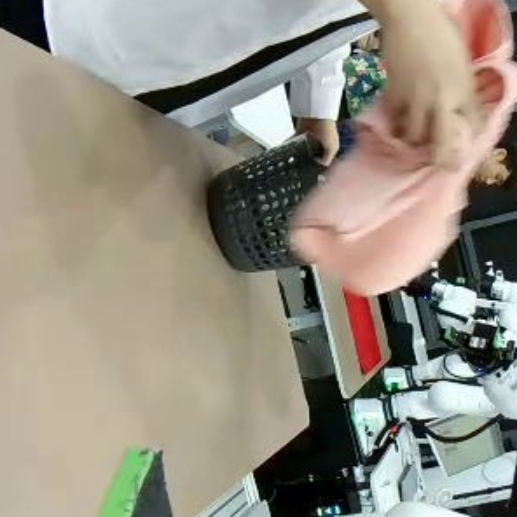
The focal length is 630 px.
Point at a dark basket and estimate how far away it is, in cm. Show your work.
Pixel: (254, 198)
Endpoints: (257, 157), (284, 267)
Apparent size = √((284 − 257)² + (267 − 157)²) = 113 px
Real size ≈ 19.7 cm
Depth = focal length × real size ÷ apparent size = 630 × 19.7 ÷ 113 = 109.8 cm
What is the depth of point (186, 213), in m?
0.973
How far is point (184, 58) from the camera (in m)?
0.811
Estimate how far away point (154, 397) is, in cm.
75.0
